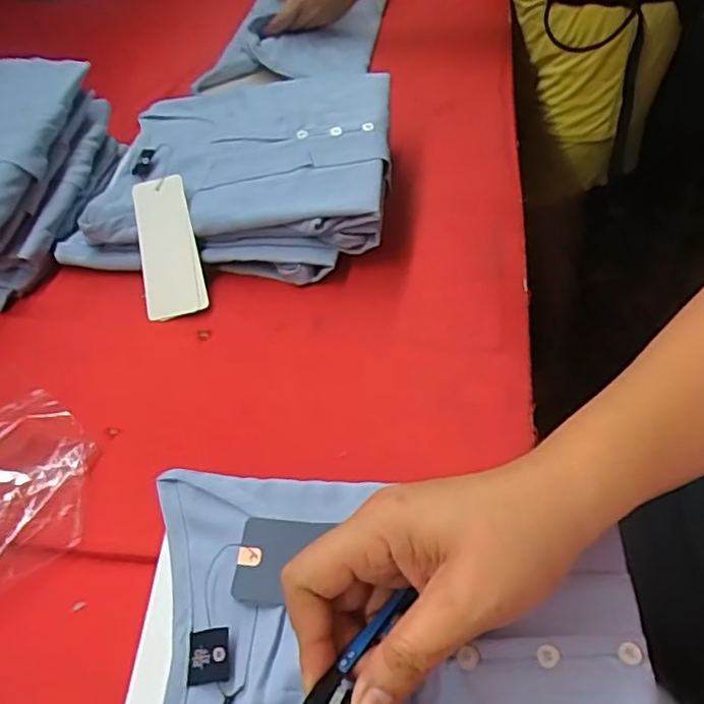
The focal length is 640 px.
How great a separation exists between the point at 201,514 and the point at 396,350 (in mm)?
198

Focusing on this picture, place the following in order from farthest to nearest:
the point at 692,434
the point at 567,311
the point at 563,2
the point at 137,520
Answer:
1. the point at 567,311
2. the point at 563,2
3. the point at 137,520
4. the point at 692,434

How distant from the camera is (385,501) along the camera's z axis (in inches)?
10.93

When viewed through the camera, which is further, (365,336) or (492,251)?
(492,251)

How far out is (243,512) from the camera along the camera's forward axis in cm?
36.6

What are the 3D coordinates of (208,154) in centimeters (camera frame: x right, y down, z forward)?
(-13.0, -17.8, 57.2)

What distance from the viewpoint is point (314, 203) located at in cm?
51.4

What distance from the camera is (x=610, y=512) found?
11.06 inches

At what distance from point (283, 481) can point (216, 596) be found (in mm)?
72

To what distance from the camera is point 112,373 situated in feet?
1.583

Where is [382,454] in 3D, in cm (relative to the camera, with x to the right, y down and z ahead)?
(2.0, 6.9, 43.2)

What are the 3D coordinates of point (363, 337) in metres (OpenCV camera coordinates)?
(0.009, -0.012, 0.500)

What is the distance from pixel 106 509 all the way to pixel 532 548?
28.0 centimetres

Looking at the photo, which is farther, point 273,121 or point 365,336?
point 273,121

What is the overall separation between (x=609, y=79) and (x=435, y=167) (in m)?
0.494

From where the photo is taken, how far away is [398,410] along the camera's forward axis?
0.457 metres

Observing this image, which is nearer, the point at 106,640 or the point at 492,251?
the point at 106,640

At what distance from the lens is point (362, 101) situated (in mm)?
591

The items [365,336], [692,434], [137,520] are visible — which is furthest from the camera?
[365,336]

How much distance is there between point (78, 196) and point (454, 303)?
1.169 ft

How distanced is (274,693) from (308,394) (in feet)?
0.691

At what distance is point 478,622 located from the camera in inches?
9.93

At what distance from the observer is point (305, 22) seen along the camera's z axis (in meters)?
0.857
